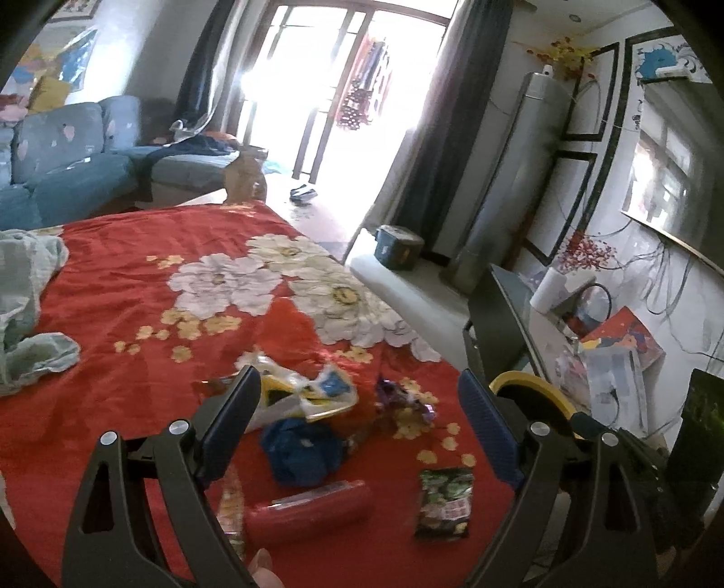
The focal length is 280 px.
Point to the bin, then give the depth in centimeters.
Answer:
(534, 389), 47.4 centimeters

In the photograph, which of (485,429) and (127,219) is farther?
(127,219)

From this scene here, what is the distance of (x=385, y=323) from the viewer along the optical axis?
37.6cm

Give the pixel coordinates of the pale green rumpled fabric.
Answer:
[27, 312]

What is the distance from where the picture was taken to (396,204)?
2.007 metres

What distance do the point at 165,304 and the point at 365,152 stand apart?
9.138 ft

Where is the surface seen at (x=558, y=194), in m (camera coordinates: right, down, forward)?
(1.309, -0.676, 1.406)

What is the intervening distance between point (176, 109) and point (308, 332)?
2.755 m

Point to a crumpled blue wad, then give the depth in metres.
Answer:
(299,450), 0.180 metres

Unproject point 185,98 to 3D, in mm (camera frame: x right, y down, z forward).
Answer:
(-1570, -1772, 1630)

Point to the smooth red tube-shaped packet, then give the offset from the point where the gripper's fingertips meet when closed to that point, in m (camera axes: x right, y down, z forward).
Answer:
[312, 509], offset (-0.032, 0.107, 0.013)

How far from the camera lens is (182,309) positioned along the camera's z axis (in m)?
0.281

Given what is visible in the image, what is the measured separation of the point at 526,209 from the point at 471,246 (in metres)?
0.505

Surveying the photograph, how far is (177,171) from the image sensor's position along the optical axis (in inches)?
54.22

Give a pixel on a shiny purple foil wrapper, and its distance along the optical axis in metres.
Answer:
(403, 400), 0.238 metres

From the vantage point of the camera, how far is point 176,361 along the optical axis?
224mm

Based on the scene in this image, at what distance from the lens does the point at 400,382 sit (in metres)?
0.303

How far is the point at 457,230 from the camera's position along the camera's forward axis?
2.062 metres

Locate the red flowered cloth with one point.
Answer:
(113, 281)

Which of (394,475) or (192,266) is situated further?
(192,266)

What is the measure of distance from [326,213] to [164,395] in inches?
45.04

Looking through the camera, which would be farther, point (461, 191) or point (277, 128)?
point (277, 128)

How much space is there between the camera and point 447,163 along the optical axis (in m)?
1.794
